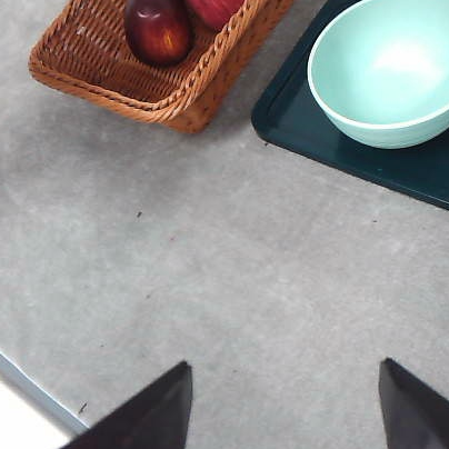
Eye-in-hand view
If the end effector travels 10 centimetres straight along where it's pointed, does it stop short of the teal bowl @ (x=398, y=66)? Format: JSON
Answer: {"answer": true}
How far do I need to slide sideways to line up with the teal bowl in centimeters? Format: JSON Use signs: + is right.
Answer: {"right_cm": 8.8}
